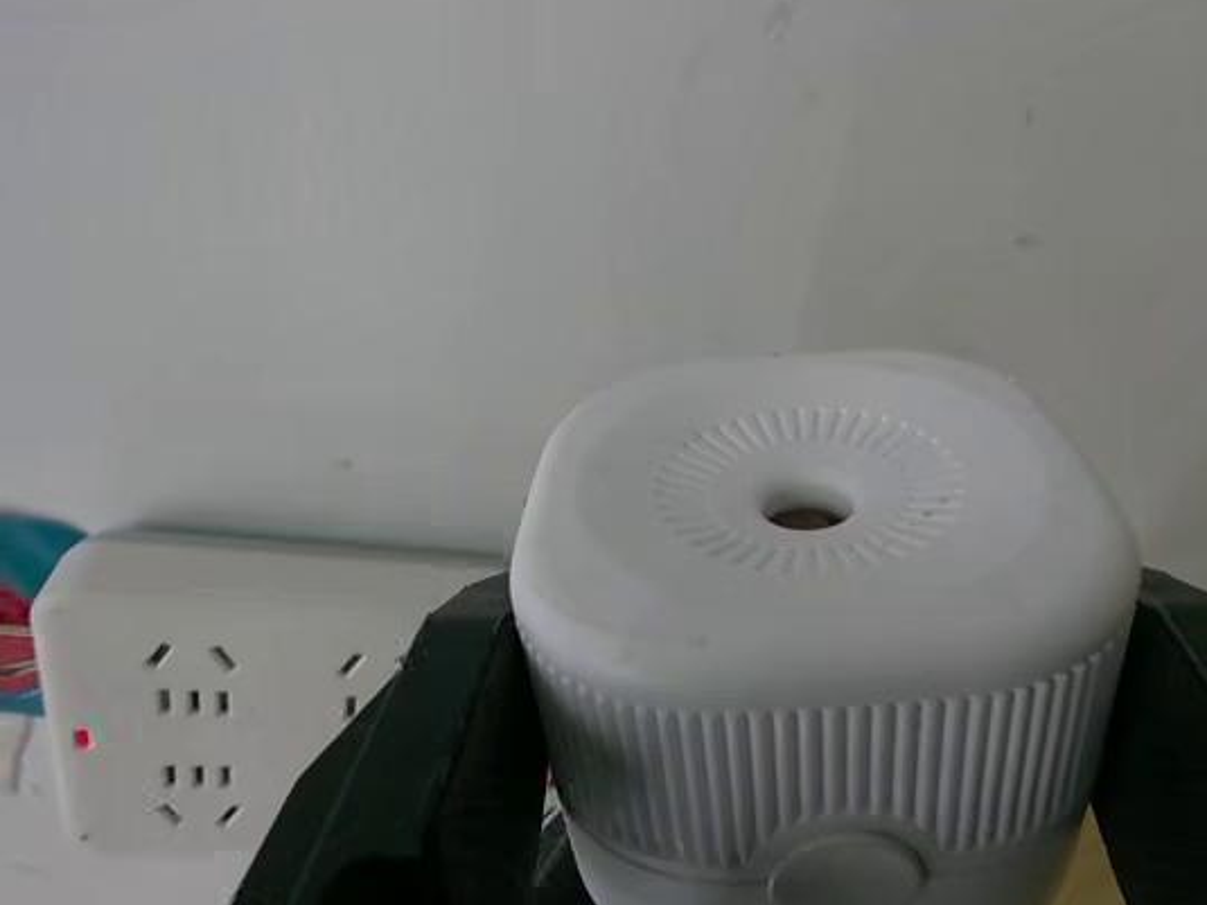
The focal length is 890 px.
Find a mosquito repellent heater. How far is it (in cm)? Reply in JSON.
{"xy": [826, 590], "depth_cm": 7.2}
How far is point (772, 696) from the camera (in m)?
0.067
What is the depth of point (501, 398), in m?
0.207
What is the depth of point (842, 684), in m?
0.067
